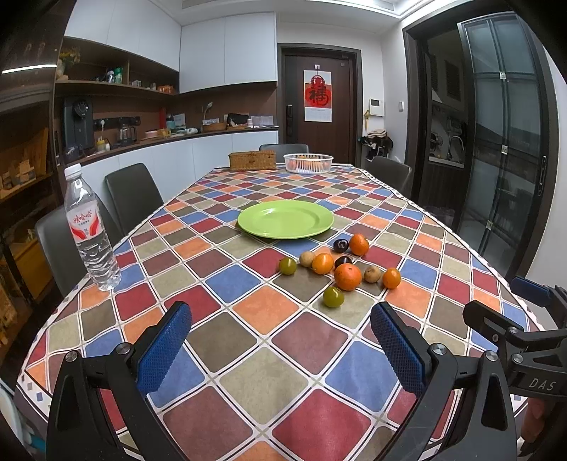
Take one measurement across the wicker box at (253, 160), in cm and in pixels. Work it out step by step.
True size ≈ 24.7 cm
Edges: (229, 162), (275, 159)
Size in the image = √((275 - 229)² + (162 - 159)²) = 46 px
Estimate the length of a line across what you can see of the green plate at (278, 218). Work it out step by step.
True size ≈ 21.9 cm
Edges: (237, 219), (333, 219)
Size in the image = 333 - 237 = 96 px
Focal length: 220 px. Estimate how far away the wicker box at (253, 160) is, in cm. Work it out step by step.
Depth = focal length × true size / size in the image = 220 × 24.7 / 46 = 118.1 cm
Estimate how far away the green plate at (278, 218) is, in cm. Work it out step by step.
Depth = focal length × true size / size in the image = 220 × 21.9 / 96 = 50.2 cm
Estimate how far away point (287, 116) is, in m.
2.289
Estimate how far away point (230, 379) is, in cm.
18.7
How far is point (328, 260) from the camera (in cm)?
33.4
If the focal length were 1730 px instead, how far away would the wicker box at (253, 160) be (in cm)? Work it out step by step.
Depth = focal length × true size / size in the image = 1730 × 24.7 / 46 = 928.9 cm
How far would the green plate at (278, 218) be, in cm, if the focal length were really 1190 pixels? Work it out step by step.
Depth = focal length × true size / size in the image = 1190 × 21.9 / 96 = 271.5 cm
